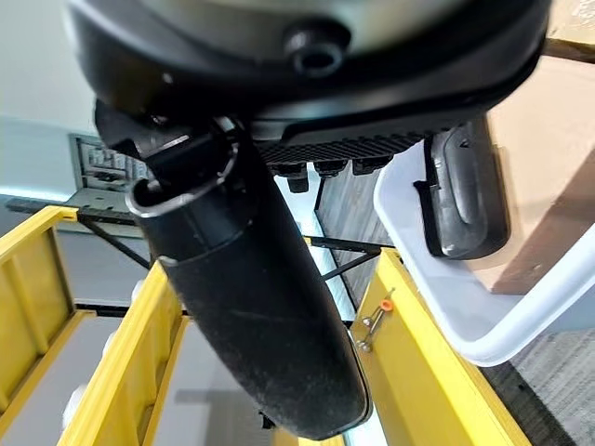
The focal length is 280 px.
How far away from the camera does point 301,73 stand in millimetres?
46

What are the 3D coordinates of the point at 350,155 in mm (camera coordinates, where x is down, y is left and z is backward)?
(-23, -16, -81)

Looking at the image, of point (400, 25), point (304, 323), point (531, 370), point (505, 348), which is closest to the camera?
point (400, 25)

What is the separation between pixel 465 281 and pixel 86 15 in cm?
48.2

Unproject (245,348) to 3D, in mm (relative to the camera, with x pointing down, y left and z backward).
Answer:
(26, 12, -64)

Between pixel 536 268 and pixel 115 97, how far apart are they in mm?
466

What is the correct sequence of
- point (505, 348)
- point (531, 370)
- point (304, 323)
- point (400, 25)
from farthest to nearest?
point (531, 370) → point (505, 348) → point (304, 323) → point (400, 25)

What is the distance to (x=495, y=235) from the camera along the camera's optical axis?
0.363 meters

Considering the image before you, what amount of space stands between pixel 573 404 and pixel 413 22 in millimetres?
862

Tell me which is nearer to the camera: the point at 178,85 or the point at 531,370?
the point at 178,85

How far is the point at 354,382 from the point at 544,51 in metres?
0.449

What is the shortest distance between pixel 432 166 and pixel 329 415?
0.467 metres

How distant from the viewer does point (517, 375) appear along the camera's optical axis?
2.259 feet

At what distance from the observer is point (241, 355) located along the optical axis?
6.5 centimetres

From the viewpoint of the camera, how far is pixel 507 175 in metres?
0.357

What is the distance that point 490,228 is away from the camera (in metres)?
0.365

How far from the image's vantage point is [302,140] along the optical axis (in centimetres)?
6.4

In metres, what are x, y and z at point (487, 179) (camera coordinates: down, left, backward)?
(-0.073, -0.255, -0.374)

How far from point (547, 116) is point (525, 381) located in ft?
2.182

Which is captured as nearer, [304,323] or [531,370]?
[304,323]

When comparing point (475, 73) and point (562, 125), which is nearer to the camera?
point (475, 73)

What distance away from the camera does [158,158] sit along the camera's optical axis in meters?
0.052

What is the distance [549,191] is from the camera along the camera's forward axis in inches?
12.05
